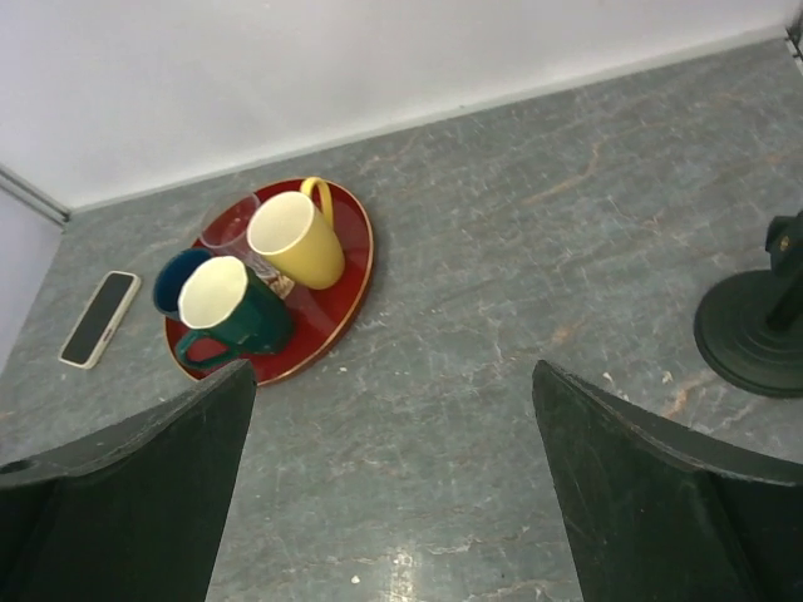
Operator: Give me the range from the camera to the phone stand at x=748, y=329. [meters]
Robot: 0.397 m
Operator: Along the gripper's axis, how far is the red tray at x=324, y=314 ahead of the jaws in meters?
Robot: 0.282 m
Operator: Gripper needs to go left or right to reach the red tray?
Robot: left
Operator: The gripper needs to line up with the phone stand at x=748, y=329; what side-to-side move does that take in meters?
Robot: 0.288 m to the right
